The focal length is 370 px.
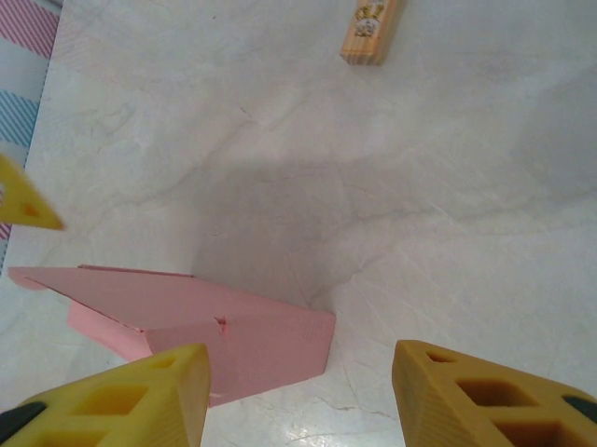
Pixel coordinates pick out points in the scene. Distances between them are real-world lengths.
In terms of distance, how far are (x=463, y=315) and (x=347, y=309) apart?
2.81 inches

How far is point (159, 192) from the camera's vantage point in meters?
0.388

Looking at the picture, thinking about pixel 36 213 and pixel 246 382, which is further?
pixel 246 382

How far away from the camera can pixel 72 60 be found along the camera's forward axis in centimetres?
58.7

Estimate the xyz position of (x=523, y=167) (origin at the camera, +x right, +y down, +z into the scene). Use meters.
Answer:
(0.124, -0.031, 0.196)

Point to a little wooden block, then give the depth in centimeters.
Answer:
[371,33], 24.9 centimeters

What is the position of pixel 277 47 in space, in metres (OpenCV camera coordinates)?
(-0.015, -0.155, 0.320)

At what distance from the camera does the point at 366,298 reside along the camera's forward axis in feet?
0.776

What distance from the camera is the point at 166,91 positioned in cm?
41.1

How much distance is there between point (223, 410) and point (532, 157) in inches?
10.91

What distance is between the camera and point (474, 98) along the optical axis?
21.7cm

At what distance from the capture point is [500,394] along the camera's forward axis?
0.071 metres

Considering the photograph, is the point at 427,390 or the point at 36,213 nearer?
the point at 427,390

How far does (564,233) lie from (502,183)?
3.9 centimetres

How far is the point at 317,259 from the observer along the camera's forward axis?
26.2 cm

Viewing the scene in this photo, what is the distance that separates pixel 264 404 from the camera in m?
0.268

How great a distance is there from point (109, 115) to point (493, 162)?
0.465 m

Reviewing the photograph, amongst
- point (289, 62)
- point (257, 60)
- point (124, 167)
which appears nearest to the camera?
point (289, 62)
